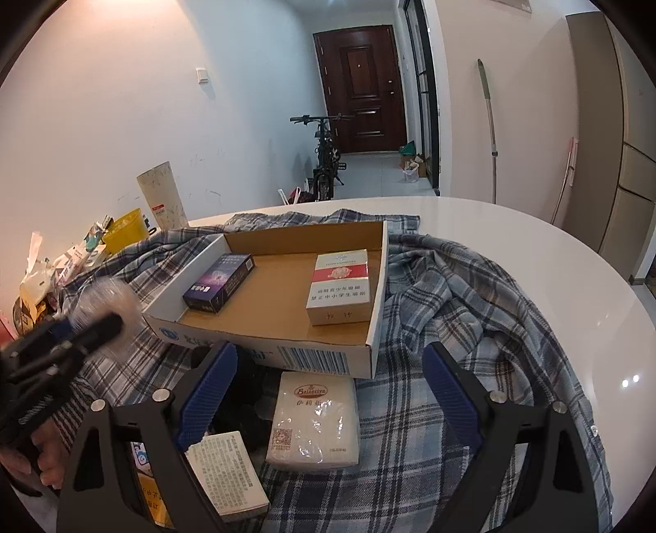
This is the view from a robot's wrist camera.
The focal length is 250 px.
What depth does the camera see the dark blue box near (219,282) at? 28.3 cm
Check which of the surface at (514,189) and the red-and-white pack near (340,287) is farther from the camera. the surface at (514,189)
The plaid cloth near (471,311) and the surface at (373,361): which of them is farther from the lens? the plaid cloth near (471,311)
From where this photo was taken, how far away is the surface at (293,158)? 227.0 cm
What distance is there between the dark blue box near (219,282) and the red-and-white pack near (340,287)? 15.1 cm
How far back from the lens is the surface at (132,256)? 36.0 cm
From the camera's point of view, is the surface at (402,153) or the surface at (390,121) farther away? the surface at (390,121)
